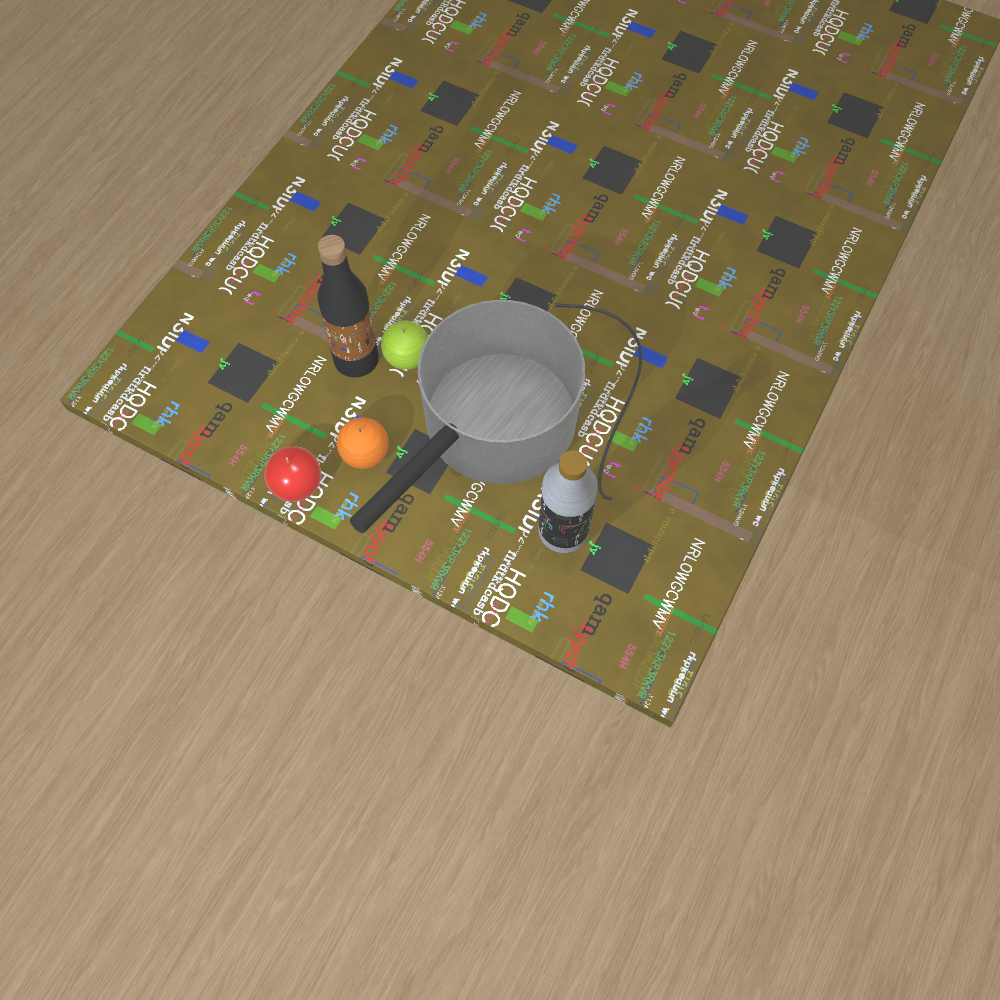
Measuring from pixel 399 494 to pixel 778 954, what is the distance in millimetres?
1259

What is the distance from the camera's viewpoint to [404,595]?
217.3 centimetres

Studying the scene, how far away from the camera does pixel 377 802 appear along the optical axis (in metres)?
1.99

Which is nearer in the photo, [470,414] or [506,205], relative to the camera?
[470,414]

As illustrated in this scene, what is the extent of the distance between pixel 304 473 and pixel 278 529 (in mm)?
1024

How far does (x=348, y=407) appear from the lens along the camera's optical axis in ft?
4.43

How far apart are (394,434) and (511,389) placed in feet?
0.54

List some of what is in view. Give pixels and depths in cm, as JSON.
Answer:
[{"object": "bottle", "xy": [345, 312], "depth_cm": 124.3}]

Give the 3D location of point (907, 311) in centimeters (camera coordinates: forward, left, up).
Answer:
(248.4, -97.1, 44.9)

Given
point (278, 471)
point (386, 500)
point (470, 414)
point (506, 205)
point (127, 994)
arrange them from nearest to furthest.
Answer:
1. point (386, 500)
2. point (278, 471)
3. point (470, 414)
4. point (506, 205)
5. point (127, 994)

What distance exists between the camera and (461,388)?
1.36 metres

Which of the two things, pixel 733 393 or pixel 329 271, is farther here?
pixel 733 393

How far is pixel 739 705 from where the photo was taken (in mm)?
2075

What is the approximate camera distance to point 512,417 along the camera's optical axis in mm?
1340

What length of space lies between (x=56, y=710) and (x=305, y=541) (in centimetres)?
59.1

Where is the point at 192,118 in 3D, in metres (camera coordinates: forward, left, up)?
(2.741, 0.809, 1.004)

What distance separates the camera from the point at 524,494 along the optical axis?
4.258 feet

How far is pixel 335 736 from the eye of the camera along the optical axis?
80.59 inches
